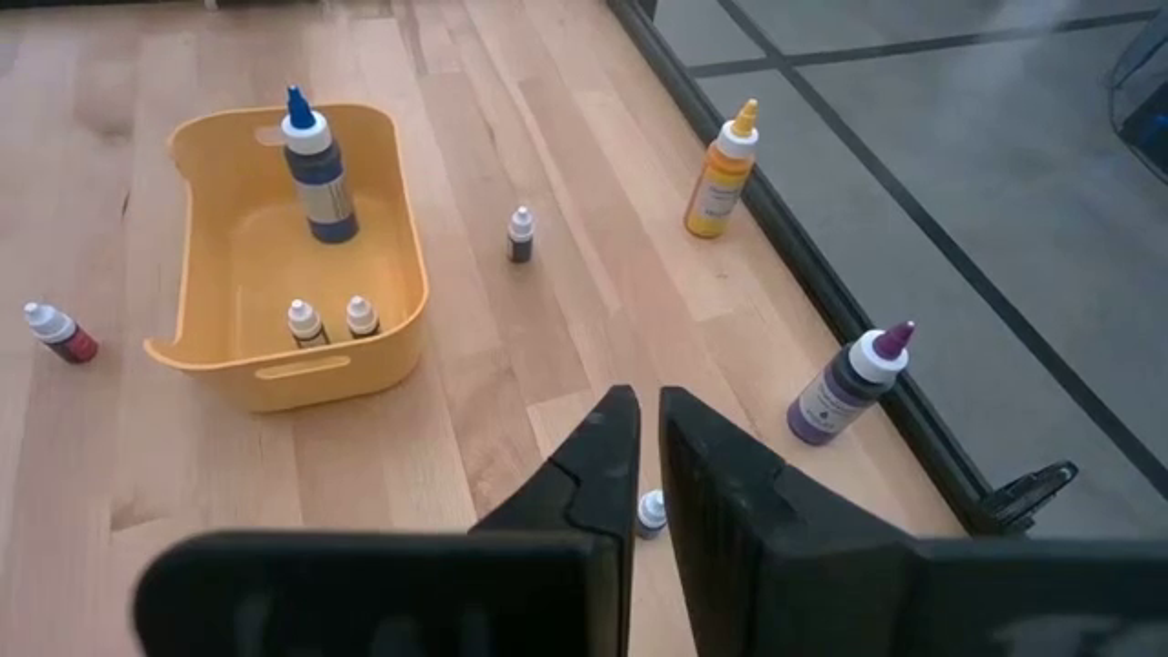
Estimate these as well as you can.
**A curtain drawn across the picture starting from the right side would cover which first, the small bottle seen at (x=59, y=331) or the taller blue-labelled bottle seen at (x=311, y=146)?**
the taller blue-labelled bottle

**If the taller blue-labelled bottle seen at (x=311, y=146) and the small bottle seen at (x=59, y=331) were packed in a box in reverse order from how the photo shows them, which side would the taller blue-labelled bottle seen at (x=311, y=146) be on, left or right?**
left

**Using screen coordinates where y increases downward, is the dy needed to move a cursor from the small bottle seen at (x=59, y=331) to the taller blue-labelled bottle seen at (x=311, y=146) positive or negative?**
negative

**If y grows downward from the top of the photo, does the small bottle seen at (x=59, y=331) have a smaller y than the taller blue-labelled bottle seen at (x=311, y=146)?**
no

